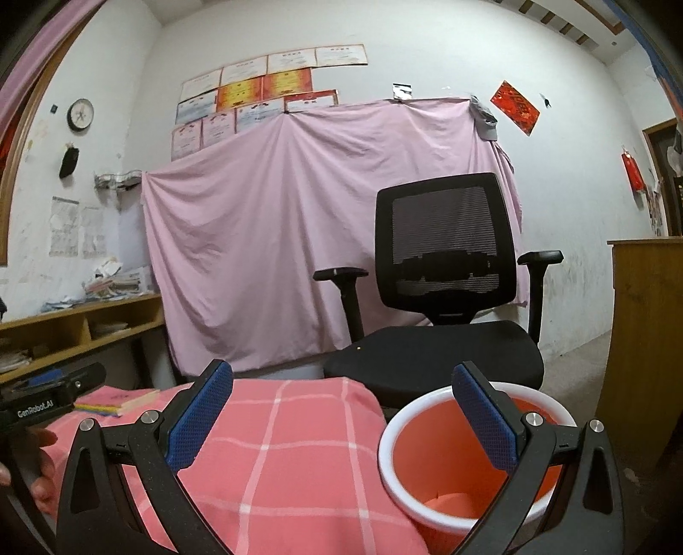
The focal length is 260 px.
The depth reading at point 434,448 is 36.8cm.
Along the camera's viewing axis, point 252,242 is 112.4cm out.
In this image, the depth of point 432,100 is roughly 108.4cm.
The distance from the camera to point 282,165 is 109.9cm.
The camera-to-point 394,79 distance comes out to 108.3cm.
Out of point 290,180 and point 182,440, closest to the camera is point 182,440.
